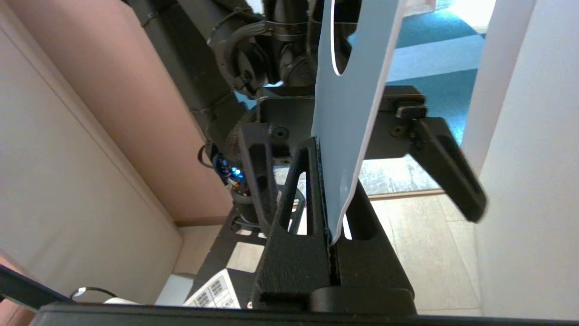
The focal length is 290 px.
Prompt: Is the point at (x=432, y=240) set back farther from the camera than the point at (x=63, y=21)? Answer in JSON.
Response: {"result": true}

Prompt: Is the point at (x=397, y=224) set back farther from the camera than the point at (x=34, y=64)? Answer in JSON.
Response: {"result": true}

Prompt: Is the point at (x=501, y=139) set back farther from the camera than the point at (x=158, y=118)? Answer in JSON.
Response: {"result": false}

